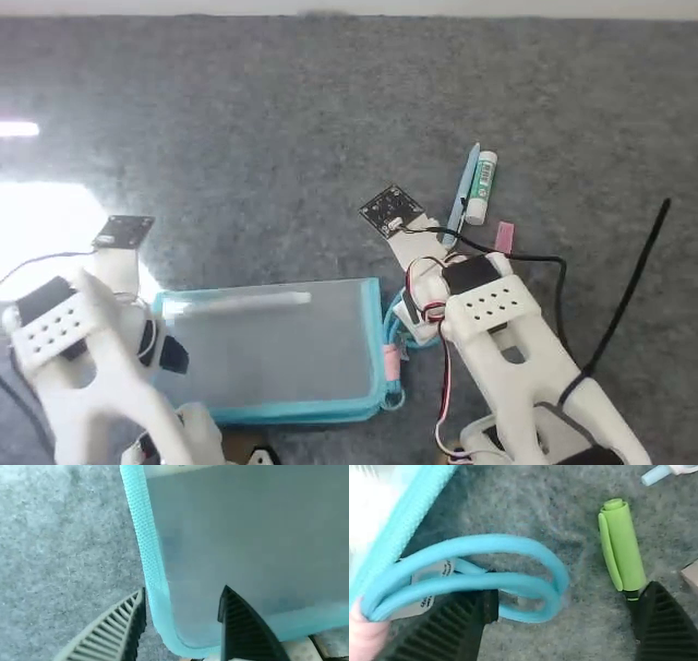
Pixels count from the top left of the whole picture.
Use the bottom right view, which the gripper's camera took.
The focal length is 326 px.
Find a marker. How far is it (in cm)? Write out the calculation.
Location: (620, 552)
Opposite edges: (609, 500), (633, 602)
Size in the image = sqrt((633 - 609)^2 + (602 - 500)^2) = 105 px
Actual size: about 4.7 cm
Depth = focal length * actual size / size in the image = 326 * 4.7 / 105 = 14.6 cm
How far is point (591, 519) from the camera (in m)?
0.14
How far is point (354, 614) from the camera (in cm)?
10.6
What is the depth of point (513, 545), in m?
0.10
